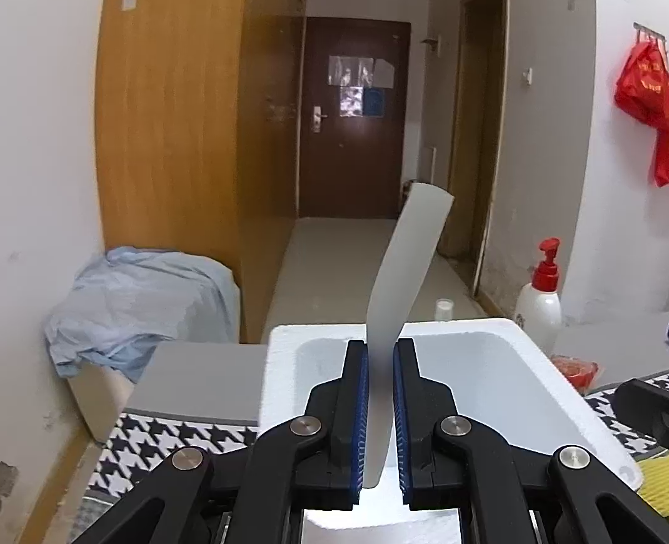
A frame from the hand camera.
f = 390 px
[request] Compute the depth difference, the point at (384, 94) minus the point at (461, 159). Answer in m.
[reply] roughly 0.84 m
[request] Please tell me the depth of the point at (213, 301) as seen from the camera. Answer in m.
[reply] roughly 1.25 m
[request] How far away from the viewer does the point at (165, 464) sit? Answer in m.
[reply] roughly 0.07 m
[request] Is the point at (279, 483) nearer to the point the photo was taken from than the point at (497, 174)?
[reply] yes
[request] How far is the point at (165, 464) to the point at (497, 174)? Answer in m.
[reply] roughly 2.19 m
